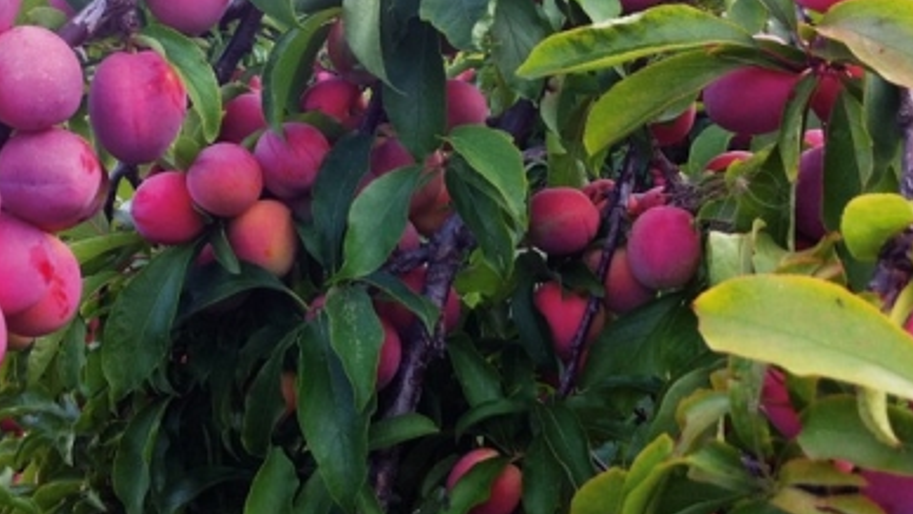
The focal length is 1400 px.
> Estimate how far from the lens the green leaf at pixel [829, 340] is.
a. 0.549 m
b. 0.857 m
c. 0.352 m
c.
